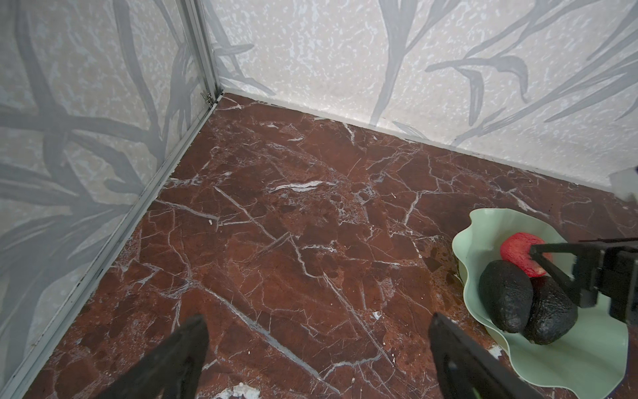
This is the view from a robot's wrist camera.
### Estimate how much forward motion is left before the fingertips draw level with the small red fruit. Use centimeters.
20.6 centimeters

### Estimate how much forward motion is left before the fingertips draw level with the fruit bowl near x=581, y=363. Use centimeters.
10.0 centimeters

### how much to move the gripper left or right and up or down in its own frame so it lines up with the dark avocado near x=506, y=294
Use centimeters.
26.1 centimeters to the right, 15.9 centimeters down

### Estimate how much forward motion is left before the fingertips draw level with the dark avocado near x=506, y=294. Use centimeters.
15.4 centimeters

